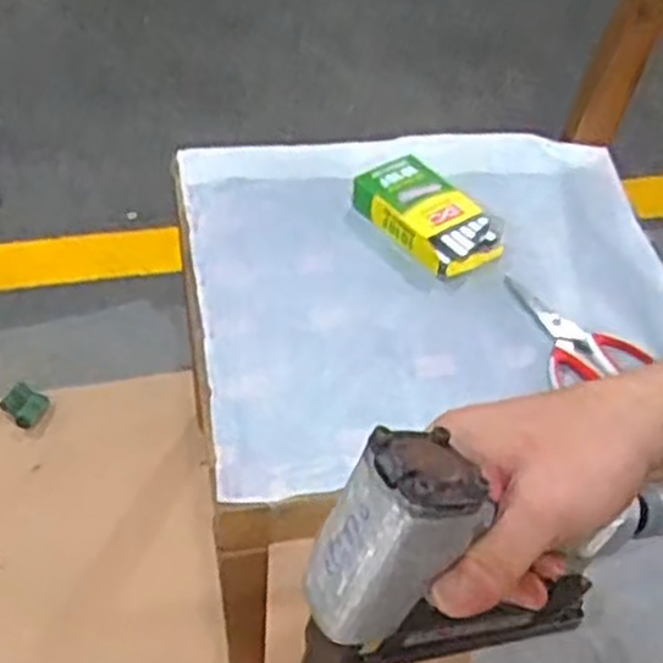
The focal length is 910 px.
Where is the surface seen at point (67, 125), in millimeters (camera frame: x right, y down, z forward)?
(-495, -381, 1777)

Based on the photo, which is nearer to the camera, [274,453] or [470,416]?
[470,416]

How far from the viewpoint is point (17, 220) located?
1638mm

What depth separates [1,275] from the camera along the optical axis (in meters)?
1.489

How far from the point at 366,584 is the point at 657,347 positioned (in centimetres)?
53.3

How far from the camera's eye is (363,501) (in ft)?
1.163

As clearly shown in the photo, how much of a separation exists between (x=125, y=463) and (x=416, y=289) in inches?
20.45

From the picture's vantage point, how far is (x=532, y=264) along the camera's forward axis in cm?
86.4

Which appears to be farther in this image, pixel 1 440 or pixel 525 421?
pixel 1 440

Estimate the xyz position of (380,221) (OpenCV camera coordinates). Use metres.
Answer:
(0.048, -0.104, 0.895)

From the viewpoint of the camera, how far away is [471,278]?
2.787 feet

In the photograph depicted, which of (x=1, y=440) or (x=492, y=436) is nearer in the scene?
(x=492, y=436)

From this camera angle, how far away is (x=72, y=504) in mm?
1153

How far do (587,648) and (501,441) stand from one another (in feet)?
0.689

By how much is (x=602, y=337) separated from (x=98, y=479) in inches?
26.57

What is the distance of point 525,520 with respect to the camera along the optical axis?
360 millimetres

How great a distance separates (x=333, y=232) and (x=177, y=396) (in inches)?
16.31

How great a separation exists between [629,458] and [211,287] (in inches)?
20.75

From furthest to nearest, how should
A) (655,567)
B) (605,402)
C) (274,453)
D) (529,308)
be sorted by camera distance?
(529,308)
(274,453)
(655,567)
(605,402)

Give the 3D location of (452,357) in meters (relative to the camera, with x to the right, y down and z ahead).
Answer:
(0.106, 0.024, 0.796)

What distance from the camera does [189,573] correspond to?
108.8cm

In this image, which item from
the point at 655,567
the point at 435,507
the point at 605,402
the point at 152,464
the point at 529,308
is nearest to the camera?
the point at 435,507

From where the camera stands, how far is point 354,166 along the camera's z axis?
0.949 metres
